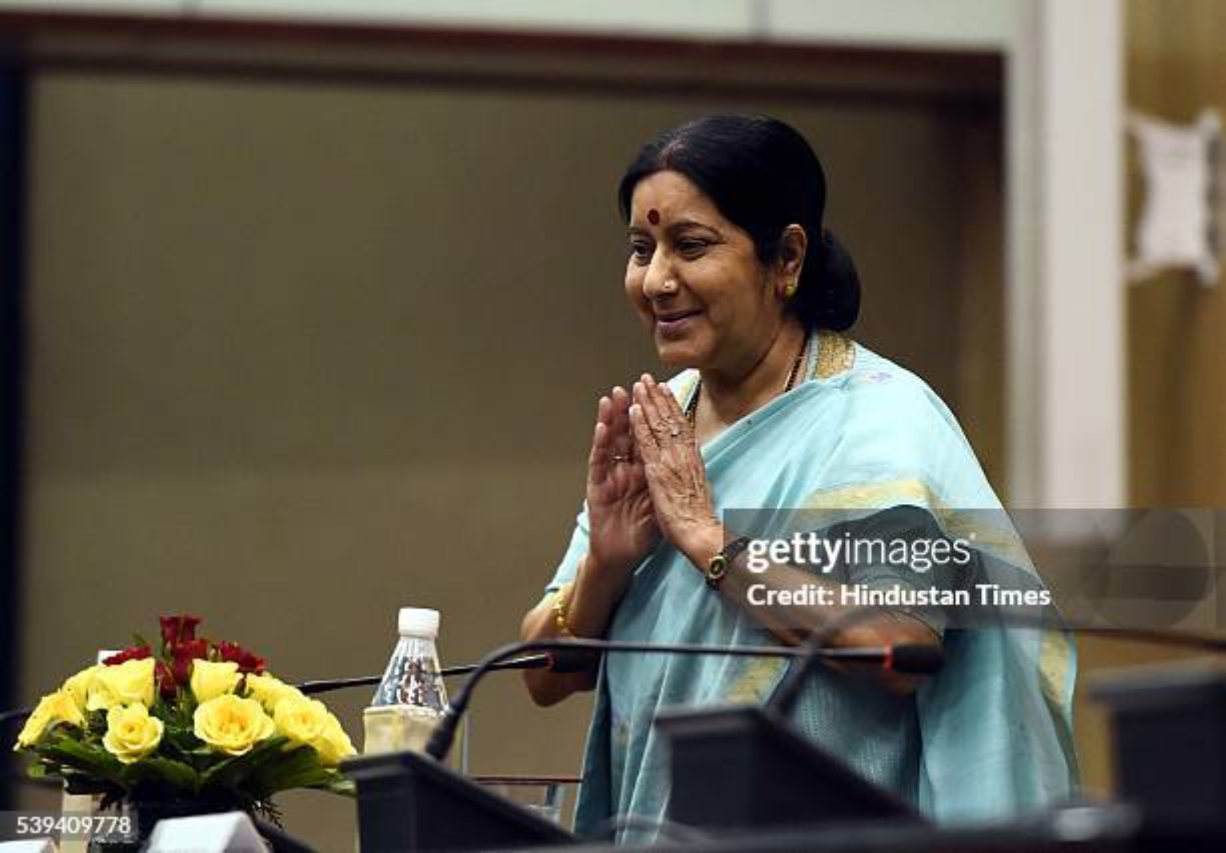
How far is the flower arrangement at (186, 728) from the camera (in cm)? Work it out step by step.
Edges: (27, 715), (357, 751)
Real size across the line of sight ≈ 29.8 cm
Apparent size = √((357 − 27)² + (751 − 715)²) = 332 px
Focal length ≈ 4780 px
Depth = focal length × real size / apparent size = 4780 × 29.8 / 332 = 429.0 cm
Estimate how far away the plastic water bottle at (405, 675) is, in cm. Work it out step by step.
Edges: (438, 611), (388, 753)
Real size across the line of sight ≈ 14.1 cm
Apparent size = √((438 − 388)² + (753 − 611)²) = 151 px
Depth = focal length × real size / apparent size = 4780 × 14.1 / 151 = 446.3 cm
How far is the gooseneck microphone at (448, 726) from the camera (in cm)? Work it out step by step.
Edges: (430, 733), (934, 645)
Real size across the line of sight ≈ 39.4 cm
Apparent size = √((934 − 430)² + (733 − 645)²) = 512 px
Depth = focal length × real size / apparent size = 4780 × 39.4 / 512 = 367.8 cm
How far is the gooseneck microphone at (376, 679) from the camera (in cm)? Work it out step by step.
Edges: (299, 690), (551, 658)
Real size across the line of sight ≈ 24.3 cm
Apparent size = √((551 − 299)² + (690 − 658)²) = 254 px
Depth = focal length × real size / apparent size = 4780 × 24.3 / 254 = 457.3 cm
